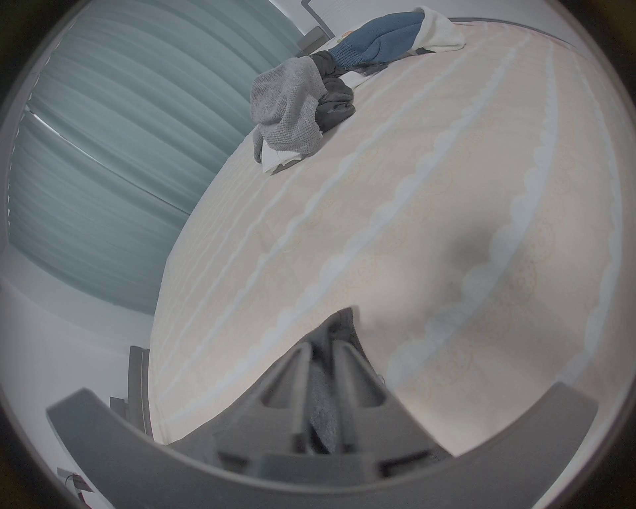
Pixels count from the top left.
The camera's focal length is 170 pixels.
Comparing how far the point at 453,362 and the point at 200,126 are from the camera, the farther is the point at 200,126.
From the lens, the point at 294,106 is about 17.5 centimetres away.
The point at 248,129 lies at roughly 105.9 centimetres from the camera.
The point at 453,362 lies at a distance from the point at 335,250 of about 10.8 centimetres.
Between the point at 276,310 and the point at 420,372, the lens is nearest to the point at 420,372.
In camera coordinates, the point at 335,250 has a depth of 13.6 centimetres.
